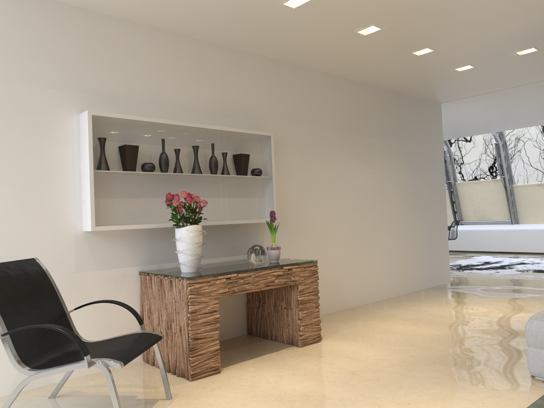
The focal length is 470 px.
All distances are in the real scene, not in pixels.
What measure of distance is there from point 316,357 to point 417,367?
802mm

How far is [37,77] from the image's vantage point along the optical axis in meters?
3.52

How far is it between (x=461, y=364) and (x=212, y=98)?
318 centimetres

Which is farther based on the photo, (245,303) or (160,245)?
(245,303)

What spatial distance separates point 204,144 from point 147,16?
117 cm

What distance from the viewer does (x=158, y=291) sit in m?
3.74

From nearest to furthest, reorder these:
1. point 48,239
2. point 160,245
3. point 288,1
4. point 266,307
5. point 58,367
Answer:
point 58,367 → point 48,239 → point 288,1 → point 160,245 → point 266,307

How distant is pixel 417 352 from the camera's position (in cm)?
389

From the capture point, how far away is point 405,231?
22.2ft

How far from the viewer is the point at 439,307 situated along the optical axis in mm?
5666

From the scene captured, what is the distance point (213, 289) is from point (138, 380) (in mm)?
861

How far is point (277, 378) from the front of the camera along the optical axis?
340 cm

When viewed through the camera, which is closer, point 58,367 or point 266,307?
point 58,367

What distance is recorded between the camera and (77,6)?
3740mm

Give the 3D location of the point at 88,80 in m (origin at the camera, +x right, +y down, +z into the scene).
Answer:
(-1.47, -0.99, 3.78)

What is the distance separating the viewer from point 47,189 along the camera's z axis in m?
3.53

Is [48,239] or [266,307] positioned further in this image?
[266,307]

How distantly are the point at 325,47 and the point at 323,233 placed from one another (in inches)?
82.7

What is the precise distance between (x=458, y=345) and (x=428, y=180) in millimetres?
3681

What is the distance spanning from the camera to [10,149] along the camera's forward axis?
3372 millimetres

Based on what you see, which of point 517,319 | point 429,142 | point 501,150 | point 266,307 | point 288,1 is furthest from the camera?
point 501,150

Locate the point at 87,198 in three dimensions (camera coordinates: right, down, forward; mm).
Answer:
(-1415, -39, 3611)

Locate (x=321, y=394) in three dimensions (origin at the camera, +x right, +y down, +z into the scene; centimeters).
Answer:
(32, 124, 306)
